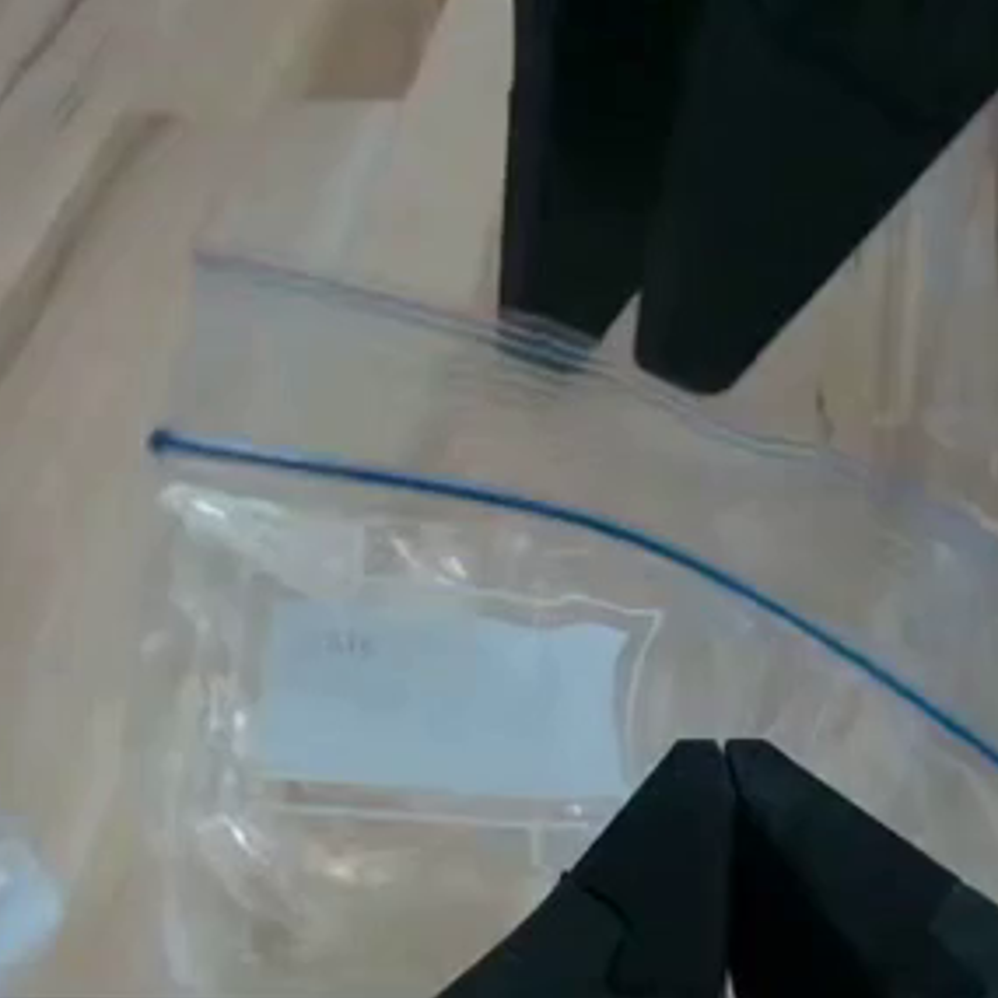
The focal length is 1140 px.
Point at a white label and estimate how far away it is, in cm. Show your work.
Position in the image: (428, 702)
Endpoints: (265, 689), (617, 714)
Apparent span = √((617 − 265)² + (714 − 689)²) = 353 px
True span ≈ 6.9 cm
Distance from the camera = focal length × true span ÷ apparent span = 1140 × 6.9 ÷ 353 = 22.3 cm
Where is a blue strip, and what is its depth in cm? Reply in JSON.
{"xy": [173, 442], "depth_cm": 25.7}
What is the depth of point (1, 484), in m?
0.257
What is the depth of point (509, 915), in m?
0.191
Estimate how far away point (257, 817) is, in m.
0.206
